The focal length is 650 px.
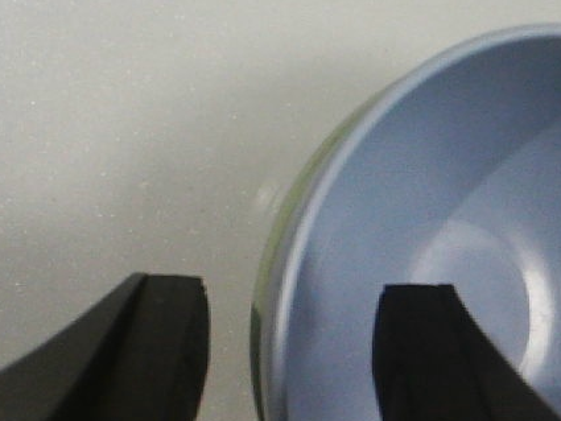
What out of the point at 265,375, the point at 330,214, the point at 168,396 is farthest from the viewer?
the point at 330,214

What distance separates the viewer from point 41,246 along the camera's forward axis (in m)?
0.194

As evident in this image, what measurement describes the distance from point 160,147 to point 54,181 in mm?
32

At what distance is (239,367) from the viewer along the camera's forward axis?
20.0 cm

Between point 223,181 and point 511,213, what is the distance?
8.5cm

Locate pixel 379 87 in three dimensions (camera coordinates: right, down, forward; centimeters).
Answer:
(3.1, -3.9, 20.2)

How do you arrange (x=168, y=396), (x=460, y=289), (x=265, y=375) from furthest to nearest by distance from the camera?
(x=460, y=289) > (x=265, y=375) > (x=168, y=396)

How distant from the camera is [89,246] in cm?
19.5

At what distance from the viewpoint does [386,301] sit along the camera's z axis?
10.9 centimetres

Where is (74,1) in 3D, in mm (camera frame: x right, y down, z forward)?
(-62, -62, 194)

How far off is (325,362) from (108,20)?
11.8 cm

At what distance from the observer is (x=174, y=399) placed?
8.9cm

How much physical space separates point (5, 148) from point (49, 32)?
37 millimetres

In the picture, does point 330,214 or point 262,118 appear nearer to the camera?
point 330,214

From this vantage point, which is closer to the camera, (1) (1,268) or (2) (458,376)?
(2) (458,376)

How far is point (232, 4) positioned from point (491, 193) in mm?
96

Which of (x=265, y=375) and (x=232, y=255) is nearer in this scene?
(x=265, y=375)

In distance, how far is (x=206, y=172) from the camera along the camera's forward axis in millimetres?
197

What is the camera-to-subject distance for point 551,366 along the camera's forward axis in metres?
0.188

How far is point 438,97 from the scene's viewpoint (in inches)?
6.07

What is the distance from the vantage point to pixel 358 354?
172 mm

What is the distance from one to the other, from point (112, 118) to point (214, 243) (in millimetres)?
48

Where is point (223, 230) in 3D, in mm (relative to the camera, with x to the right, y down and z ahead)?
(-17, 6, 198)
